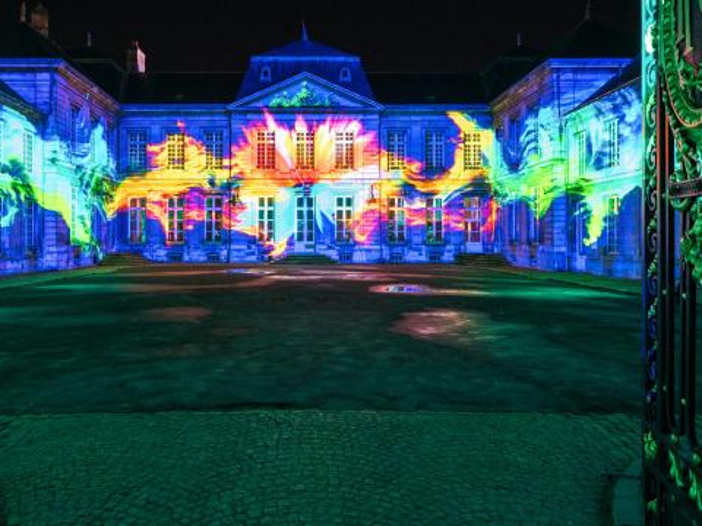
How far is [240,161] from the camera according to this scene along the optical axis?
33918 mm

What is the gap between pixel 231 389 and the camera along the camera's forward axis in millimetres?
5617

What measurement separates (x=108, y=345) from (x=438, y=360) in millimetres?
3873

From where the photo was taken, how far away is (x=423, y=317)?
10.9 metres

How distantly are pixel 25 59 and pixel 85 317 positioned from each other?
62.2ft

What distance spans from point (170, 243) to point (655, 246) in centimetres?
3263

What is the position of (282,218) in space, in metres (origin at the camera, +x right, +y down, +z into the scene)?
(-3.49, -2.28, 34.37)

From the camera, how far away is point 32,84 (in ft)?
83.6

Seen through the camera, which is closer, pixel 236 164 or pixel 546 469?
pixel 546 469

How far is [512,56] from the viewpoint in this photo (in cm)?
3666

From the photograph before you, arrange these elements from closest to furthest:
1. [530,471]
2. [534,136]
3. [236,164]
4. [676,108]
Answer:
[676,108], [530,471], [534,136], [236,164]

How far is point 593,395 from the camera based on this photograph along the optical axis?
5634mm

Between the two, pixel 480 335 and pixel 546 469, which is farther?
pixel 480 335

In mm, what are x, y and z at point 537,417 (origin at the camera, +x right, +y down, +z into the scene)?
(1314, 1092, 4877)

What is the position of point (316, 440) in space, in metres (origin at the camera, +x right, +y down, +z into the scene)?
(-0.22, 1.11, 4.20)

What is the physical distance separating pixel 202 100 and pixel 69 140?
927cm

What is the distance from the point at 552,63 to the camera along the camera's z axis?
84.7 ft

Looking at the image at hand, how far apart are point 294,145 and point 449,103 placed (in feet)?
26.8

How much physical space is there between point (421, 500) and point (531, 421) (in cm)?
174

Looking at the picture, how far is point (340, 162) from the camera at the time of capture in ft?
112

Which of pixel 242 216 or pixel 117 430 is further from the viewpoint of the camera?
pixel 242 216

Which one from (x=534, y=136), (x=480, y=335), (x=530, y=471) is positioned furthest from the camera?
(x=534, y=136)

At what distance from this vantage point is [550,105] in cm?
2655
